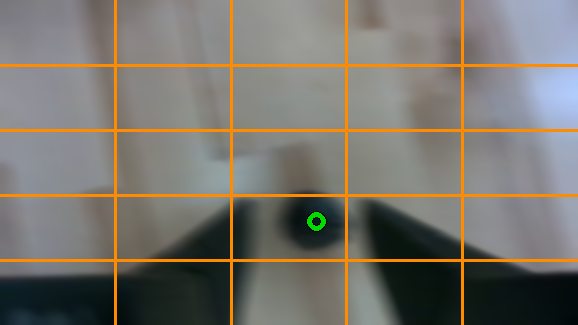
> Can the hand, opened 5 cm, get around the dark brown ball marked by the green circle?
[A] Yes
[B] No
A
